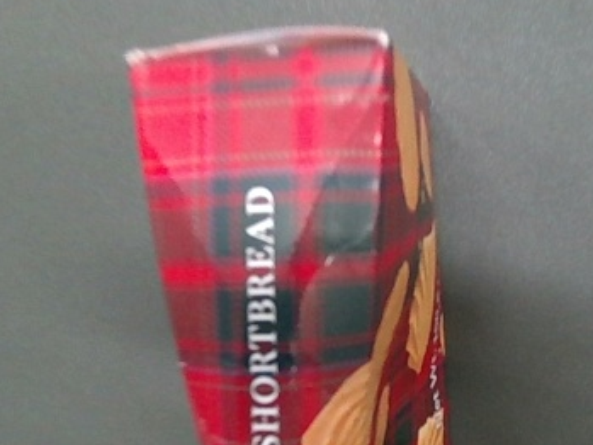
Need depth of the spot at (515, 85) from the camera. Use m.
Roughly 0.192 m.

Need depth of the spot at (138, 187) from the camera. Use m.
Roughly 0.220 m.

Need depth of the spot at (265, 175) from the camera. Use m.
Roughly 0.102 m.

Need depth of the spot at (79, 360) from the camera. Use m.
Roughly 0.229 m.

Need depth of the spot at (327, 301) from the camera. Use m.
Roughly 0.104 m.

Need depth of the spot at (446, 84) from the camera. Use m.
Roughly 0.196 m.

